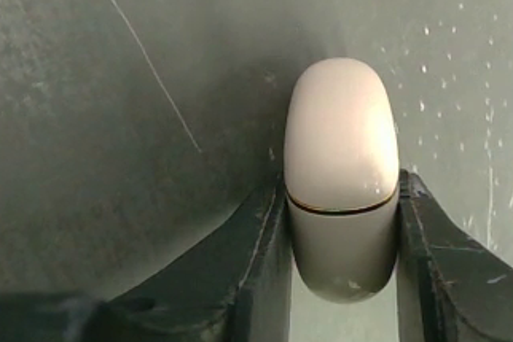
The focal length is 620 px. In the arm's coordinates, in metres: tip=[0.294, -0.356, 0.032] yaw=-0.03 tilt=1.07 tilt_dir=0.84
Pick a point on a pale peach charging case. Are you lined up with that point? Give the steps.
Pale peach charging case: at (341, 156)
Going straight down, the gripper lands at: (291, 177)
Offset right in the picture ≈ -0.023 m, after correcting for the viewing angle (in raw pixels, the point is right of the landing spot)
Offset up in the picture ≈ 0.014 m
Picture right, in the arm's axes = (cos(yaw), sin(yaw)) = (cos(-0.03), sin(-0.03)) = (1.000, -0.030)
Picture up, in the arm's axes = (-sin(yaw), cos(yaw)) = (0.030, 1.000)
Move = offset right × picture right + offset up × picture up = -0.023 × (1.000, -0.030) + 0.014 × (0.030, 1.000) = (-0.023, 0.015) m
Goal = tip + move = (0.294, -0.356) + (-0.023, 0.015) = (0.271, -0.341) m
Distance to move = √((-0.023)² + 0.015²) = 0.027 m
Lined up (within 0.02 m)? 0.027 ≥ 0.02, so no
